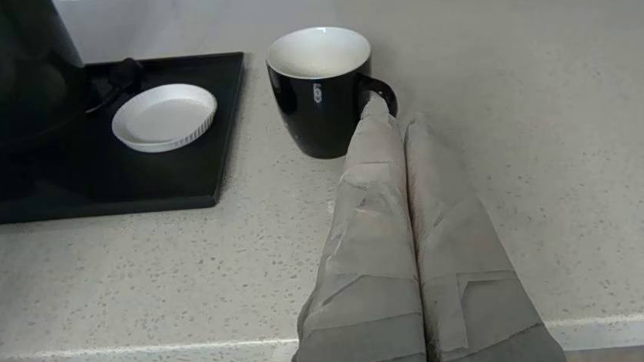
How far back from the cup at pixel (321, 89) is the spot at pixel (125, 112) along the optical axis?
10.5 centimeters
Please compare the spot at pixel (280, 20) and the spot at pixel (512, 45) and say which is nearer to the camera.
the spot at pixel (512, 45)
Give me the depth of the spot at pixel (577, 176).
37.9 centimeters
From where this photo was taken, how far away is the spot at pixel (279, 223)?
37.2 centimeters
